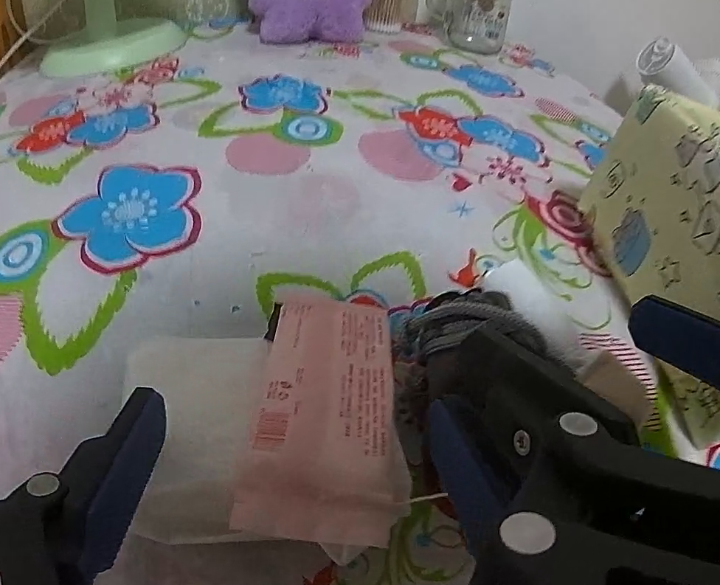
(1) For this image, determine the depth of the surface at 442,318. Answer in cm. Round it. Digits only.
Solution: 15
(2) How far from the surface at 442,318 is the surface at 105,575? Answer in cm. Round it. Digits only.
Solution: 14
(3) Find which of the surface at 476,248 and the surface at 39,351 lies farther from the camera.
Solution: surface at 476,248
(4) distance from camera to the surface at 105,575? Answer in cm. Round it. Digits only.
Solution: 10
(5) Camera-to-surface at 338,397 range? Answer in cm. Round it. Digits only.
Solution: 13
